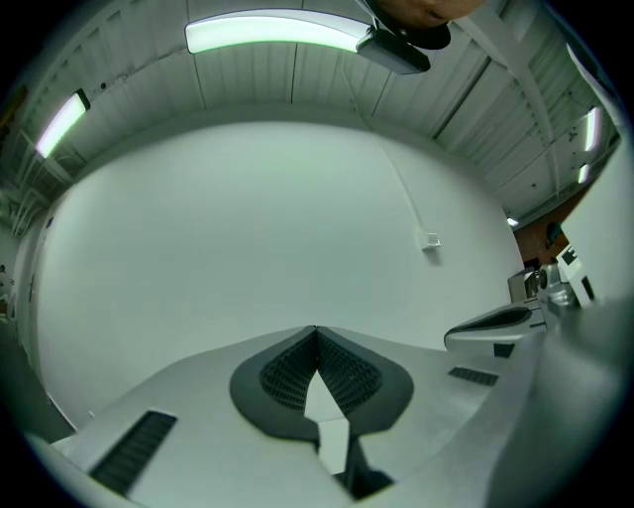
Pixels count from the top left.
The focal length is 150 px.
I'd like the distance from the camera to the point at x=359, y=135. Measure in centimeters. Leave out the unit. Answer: 80.2
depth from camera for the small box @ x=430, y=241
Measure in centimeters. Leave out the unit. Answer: 54.0
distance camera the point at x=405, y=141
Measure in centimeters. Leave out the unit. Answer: 94.2
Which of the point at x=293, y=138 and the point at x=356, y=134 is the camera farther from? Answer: point at x=356, y=134
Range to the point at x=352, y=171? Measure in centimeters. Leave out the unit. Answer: 64.8
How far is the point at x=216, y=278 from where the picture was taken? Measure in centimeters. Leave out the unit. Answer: 40.0
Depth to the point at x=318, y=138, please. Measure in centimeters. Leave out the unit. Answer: 70.8
